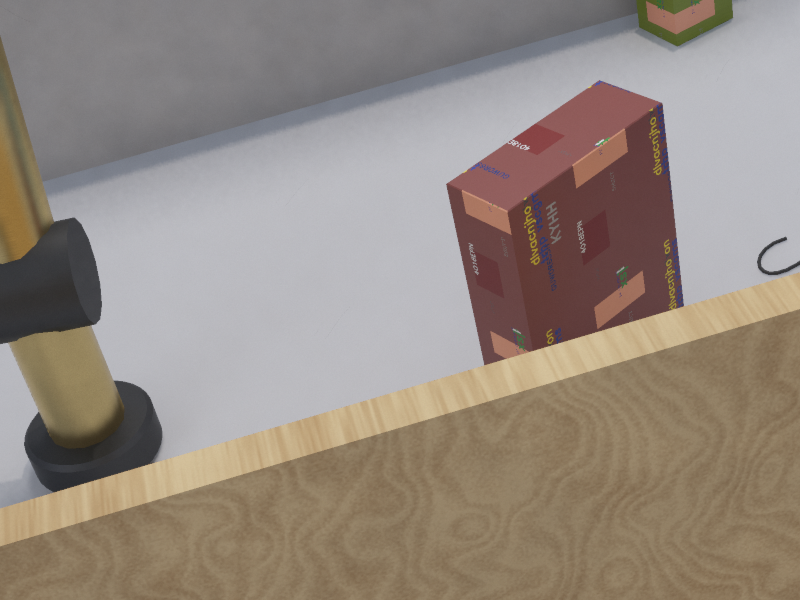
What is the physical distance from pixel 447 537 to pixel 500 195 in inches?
20.10

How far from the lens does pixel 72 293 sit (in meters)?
1.147

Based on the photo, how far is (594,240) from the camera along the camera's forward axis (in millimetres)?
1148

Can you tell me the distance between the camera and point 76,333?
3.924ft

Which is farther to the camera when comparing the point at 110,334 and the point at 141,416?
the point at 110,334

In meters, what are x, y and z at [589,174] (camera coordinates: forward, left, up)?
(1.116, -0.135, 0.089)

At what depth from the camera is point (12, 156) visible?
113.4cm

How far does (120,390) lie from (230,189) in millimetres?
338

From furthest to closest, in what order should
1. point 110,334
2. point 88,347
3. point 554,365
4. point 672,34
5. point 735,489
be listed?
point 672,34
point 110,334
point 88,347
point 735,489
point 554,365

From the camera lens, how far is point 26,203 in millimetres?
1145

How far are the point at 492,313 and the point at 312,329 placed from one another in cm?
25.1

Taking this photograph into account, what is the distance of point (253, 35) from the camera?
1.611 meters

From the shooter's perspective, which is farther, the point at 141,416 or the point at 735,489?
the point at 141,416

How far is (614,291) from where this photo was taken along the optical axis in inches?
46.77

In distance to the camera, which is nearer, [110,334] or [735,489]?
[735,489]

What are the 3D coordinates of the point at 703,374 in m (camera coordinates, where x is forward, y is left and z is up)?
(0.588, -0.114, -0.028)

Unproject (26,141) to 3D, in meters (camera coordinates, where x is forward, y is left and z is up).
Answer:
(1.148, 0.273, 0.116)

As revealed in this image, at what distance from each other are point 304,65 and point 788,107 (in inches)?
19.55

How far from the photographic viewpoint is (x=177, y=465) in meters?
0.578

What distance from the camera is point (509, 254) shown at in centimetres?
110.0

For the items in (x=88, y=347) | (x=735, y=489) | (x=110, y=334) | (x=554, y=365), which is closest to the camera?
(x=554, y=365)

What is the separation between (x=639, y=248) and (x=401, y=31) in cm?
54.7

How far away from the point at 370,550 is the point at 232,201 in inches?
38.71
